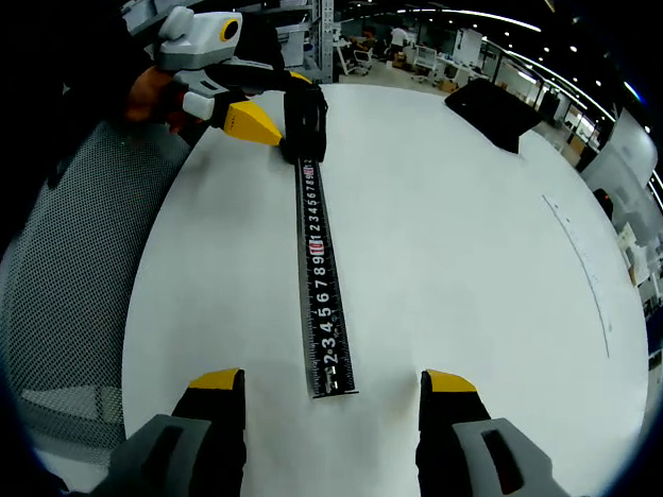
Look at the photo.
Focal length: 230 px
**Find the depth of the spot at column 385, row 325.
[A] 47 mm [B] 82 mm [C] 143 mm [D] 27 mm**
[C] 143 mm

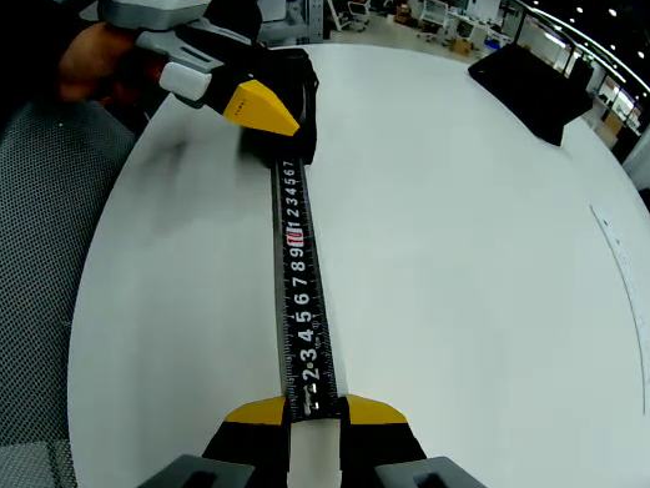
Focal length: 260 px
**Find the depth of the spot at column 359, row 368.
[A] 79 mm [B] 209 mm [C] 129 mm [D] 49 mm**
[C] 129 mm

